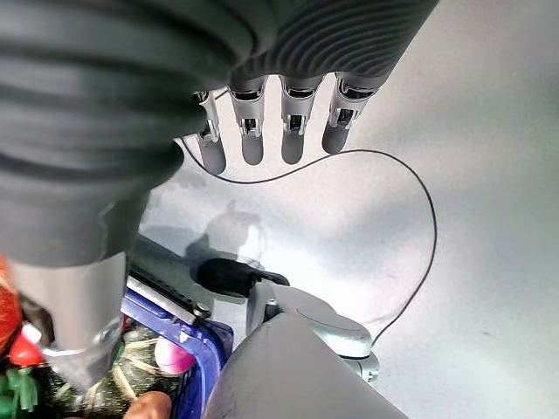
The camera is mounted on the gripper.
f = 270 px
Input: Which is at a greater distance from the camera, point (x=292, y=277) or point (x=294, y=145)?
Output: point (x=292, y=277)
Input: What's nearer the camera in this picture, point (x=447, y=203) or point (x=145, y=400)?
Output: point (x=145, y=400)
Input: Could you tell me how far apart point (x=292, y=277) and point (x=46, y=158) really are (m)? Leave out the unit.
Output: 0.583
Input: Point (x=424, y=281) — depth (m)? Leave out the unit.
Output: 0.608
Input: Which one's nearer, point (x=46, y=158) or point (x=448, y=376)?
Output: point (x=46, y=158)
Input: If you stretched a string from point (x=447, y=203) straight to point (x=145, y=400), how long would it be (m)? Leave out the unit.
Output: 0.695
